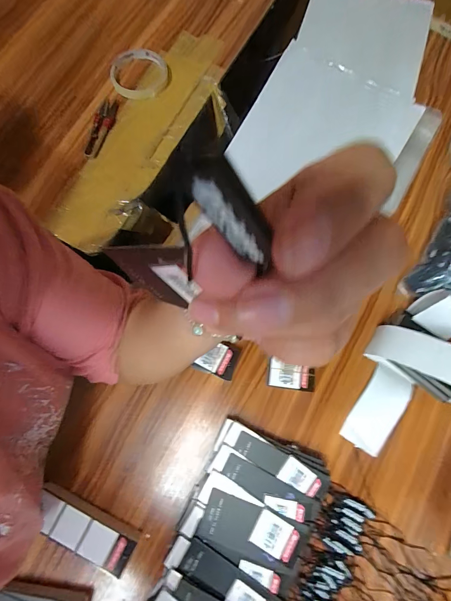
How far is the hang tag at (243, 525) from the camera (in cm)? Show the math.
Opposite edges: (201, 518), (298, 557)
True size: about 11.1 cm
Size in the image = sqrt((298 - 201)^2 + (557 - 518)^2) = 105 px
Focal length: about 320 px
Distance = focal length * true size / size in the image = 320 * 11.1 / 105 = 33.8 cm
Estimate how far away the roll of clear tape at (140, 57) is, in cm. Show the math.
Opposite edges: (109, 74), (169, 74)
True size: about 9.2 cm
Size in the image = 169 - 109 = 60 px
Distance = focal length * true size / size in the image = 320 * 9.2 / 60 = 49.1 cm
